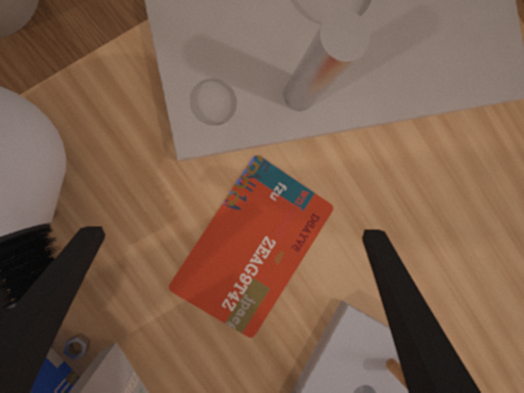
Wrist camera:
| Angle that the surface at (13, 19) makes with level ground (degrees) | 78 |
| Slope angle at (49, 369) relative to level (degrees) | 90 |
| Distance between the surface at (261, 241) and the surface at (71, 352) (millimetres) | 108 |
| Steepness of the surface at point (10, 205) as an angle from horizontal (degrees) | 51 |
